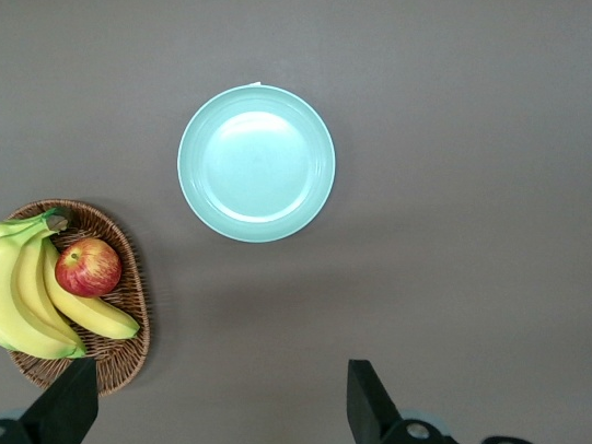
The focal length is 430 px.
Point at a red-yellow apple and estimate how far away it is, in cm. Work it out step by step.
Position in the image: (88, 268)
Edges: (56, 267), (120, 267)
Size in the image = 120 - 56 = 64 px
Physical size ≈ 7.7 cm
Distance = focal length · physical size / size in the image = 430 · 7.7 / 64 = 51.7 cm
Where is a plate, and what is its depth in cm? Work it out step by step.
Position in the image: (255, 162)
Edges: (221, 93), (291, 234)
Size in the image = √((291 - 221)² + (234 - 93)²) = 157 px
Physical size ≈ 19.8 cm
Distance = focal length · physical size / size in the image = 430 · 19.8 / 157 = 54.2 cm
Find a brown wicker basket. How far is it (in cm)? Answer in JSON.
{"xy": [119, 359], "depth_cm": 58.3}
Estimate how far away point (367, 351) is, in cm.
58.4
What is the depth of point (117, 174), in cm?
56.7
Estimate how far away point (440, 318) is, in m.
0.572
